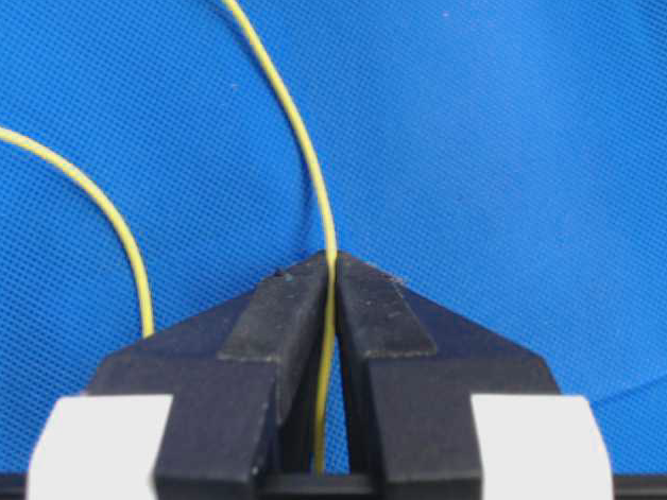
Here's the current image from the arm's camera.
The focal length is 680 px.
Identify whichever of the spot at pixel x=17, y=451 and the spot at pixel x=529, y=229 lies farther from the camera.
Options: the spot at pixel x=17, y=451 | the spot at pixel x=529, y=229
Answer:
the spot at pixel x=529, y=229
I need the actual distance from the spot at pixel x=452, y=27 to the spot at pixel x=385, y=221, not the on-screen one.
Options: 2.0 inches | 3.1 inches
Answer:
2.0 inches
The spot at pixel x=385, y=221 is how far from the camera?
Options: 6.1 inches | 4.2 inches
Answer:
6.1 inches
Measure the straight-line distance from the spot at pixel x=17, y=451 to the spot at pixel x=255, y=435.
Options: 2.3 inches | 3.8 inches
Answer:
3.8 inches
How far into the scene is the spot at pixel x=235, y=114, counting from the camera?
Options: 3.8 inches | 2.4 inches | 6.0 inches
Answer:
6.0 inches
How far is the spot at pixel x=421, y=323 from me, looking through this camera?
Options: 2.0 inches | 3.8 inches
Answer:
3.8 inches
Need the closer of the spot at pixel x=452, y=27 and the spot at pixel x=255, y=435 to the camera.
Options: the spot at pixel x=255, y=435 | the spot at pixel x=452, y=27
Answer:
the spot at pixel x=255, y=435
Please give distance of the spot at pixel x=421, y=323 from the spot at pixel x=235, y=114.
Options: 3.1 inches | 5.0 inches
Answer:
3.1 inches
